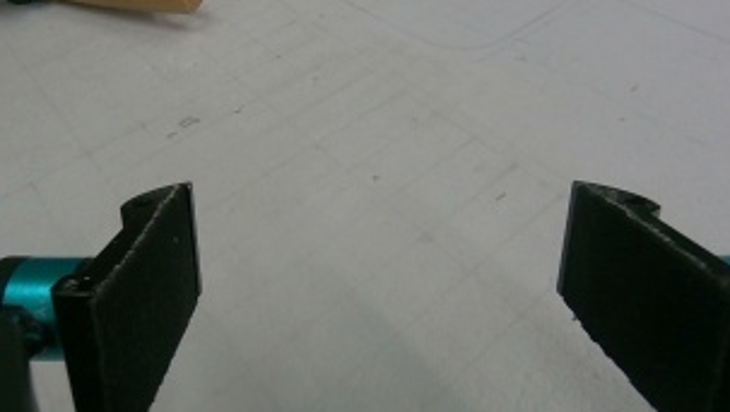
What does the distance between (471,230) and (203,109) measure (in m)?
0.12

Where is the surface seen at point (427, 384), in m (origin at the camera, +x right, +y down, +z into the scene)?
(0.017, 0.049, 0.146)

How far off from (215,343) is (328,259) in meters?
0.04

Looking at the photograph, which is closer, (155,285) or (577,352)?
(155,285)

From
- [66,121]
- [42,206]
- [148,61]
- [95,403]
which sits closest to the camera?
[95,403]

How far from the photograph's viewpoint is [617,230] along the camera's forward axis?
0.295ft

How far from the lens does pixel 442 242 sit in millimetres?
177

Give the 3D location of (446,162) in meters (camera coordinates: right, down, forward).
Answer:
(0.030, -0.016, 0.200)

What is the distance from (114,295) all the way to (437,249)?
12.1 centimetres

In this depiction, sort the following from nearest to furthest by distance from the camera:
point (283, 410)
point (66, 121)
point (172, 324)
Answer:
1. point (172, 324)
2. point (283, 410)
3. point (66, 121)

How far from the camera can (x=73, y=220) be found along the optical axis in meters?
0.18

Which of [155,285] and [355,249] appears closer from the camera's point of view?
[155,285]

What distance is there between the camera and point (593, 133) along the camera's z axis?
0.21 meters

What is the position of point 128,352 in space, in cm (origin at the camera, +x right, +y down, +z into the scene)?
(-3.3, 2.0, 7.0)

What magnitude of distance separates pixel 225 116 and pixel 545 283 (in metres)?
0.14

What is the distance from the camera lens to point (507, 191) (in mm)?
190

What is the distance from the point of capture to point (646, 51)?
0.797 ft

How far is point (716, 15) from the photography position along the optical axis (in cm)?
26.1

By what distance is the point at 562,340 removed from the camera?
0.507 feet

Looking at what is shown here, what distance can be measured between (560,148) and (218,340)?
5.60 inches

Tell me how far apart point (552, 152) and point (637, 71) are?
0.07 metres

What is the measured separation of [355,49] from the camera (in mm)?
247

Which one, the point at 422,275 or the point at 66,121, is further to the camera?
the point at 66,121
